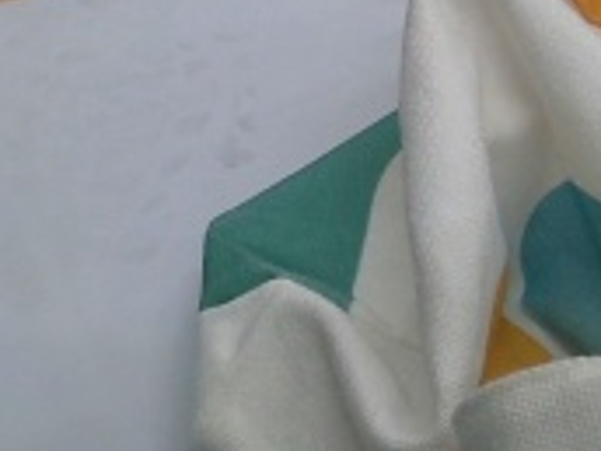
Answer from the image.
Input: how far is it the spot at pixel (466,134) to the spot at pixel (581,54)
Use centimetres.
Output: Somewhere around 3.2 cm.
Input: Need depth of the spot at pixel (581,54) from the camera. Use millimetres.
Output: 169 mm or so.
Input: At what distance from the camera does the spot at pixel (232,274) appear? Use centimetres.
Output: Roughly 19.5 cm.
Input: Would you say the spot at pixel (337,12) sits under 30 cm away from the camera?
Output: No.
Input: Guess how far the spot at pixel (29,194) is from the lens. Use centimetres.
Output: That's 26.7 cm.
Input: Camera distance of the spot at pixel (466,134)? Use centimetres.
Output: The camera is 16.5 cm from the spot at pixel (466,134).
